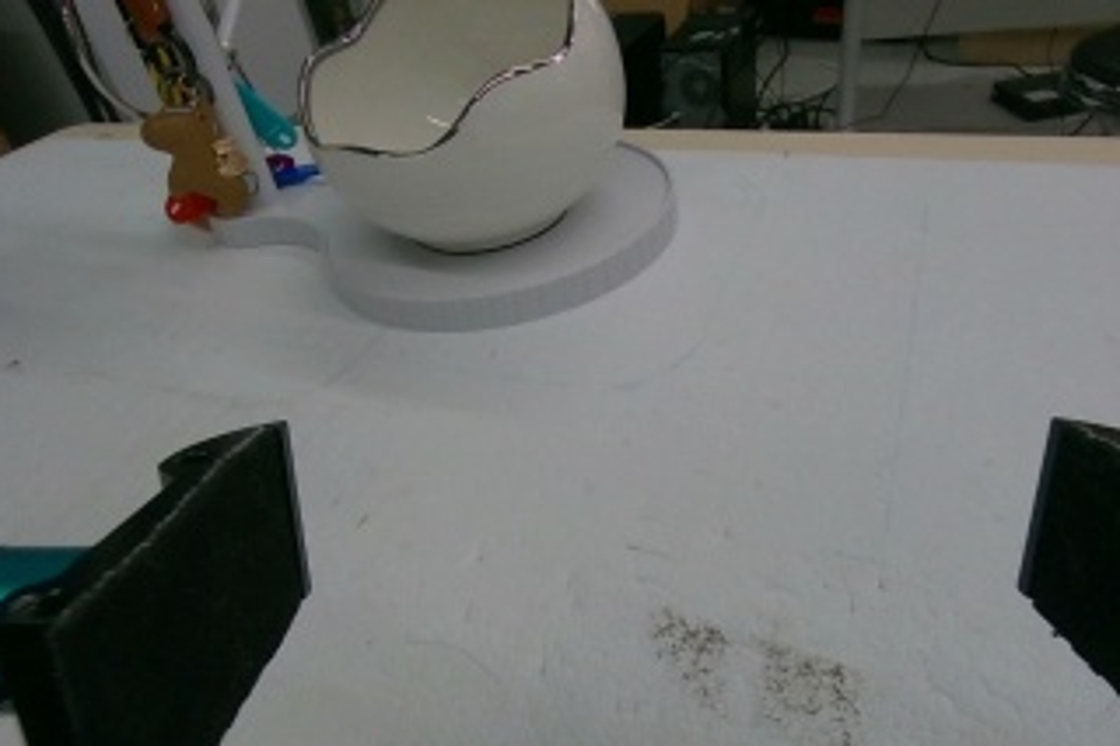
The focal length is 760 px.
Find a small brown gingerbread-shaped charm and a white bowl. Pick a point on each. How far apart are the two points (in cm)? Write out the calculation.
Small brown gingerbread-shaped charm: pixel (180, 131), depth ≈ 36.5 cm
White bowl: pixel (442, 75), depth ≈ 35.5 cm
Gap in the image plane ≈ 13.1 cm
Depth gap = 36.5 − 35.5 = 1.0 cm
Total distance = √(gap in the image plane² + depth gap²) = √(13.1² + 1.0²) = 13.1 cm
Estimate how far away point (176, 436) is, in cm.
28.1
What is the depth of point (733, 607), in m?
0.193
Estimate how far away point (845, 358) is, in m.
0.261
